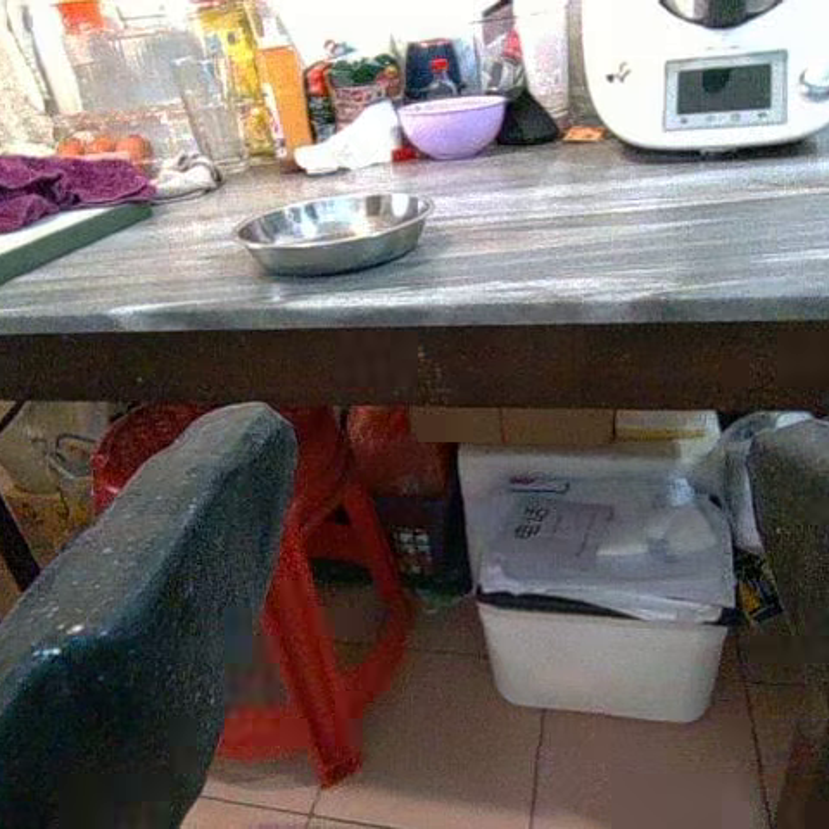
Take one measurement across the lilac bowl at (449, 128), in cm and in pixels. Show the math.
Real size ≈ 12.5 cm
Edge pixels: (403, 131), (500, 125)
Apparent size = √((500 − 403)² + (131 − 125)²) = 97 px
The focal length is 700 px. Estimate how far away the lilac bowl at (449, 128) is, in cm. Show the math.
Distance from the camera = focal length × real size ÷ apparent size = 700 × 12.5 ÷ 97 = 90.2 cm
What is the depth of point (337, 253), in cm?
50.4
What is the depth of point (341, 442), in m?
0.896
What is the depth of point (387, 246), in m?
0.517
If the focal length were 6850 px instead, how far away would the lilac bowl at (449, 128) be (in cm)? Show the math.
Distance from the camera = focal length × real size ÷ apparent size = 6850 × 12.5 ÷ 97 = 882.7 cm
